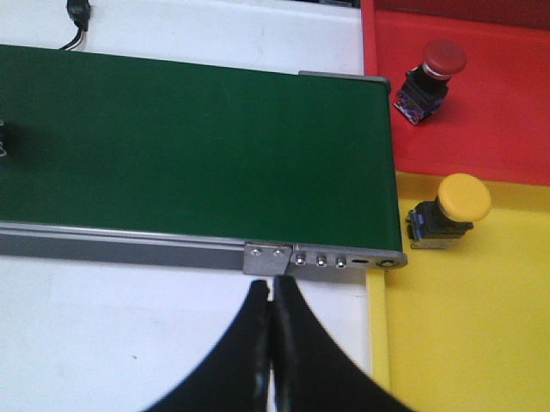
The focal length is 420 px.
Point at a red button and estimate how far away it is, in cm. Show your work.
Pixel: (443, 55)
Edge pixels: (424, 57), (466, 57)
Size in pixels = 466 − 424 = 42 px
Real size ≈ 3.5 cm
Depth = focal length × real size / size in pixels = 420 × 3.5 / 42 = 35.0 cm
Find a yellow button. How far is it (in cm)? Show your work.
Pixel: (465, 197)
Edge pixels: (438, 197), (490, 197)
Size in pixels = 490 − 438 = 52 px
Real size ≈ 3.6 cm
Depth = focal length × real size / size in pixels = 420 × 3.6 / 52 = 29.1 cm
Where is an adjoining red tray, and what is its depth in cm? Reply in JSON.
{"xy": [487, 132], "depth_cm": 43.1}
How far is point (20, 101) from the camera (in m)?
0.319
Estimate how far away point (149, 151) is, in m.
0.310
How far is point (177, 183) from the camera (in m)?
0.301
